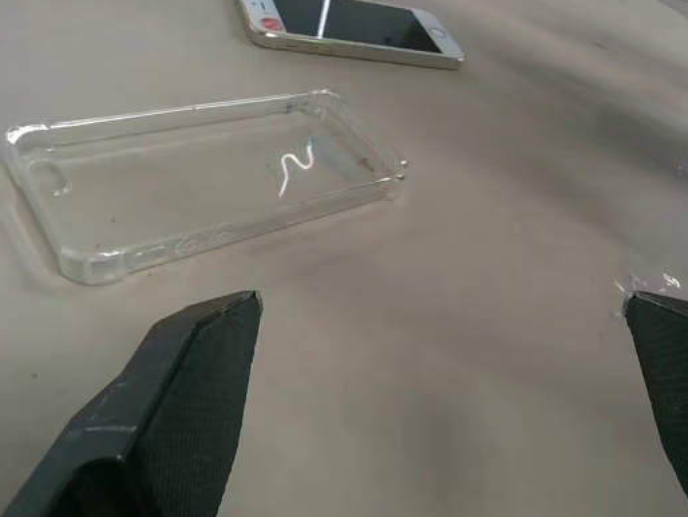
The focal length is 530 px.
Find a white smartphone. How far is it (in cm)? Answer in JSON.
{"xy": [284, 18], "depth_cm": 26.3}
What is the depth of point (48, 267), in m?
0.145
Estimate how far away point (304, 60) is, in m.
0.257
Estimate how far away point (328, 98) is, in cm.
23.9
